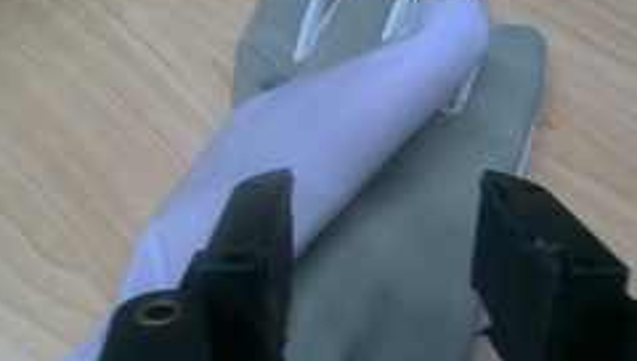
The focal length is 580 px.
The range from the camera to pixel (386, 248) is 17 cm.
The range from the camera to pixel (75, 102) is 23 cm.
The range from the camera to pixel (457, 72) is 17 cm.
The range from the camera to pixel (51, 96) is 23 cm.
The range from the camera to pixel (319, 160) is 16 cm.
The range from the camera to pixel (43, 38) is 25 cm.
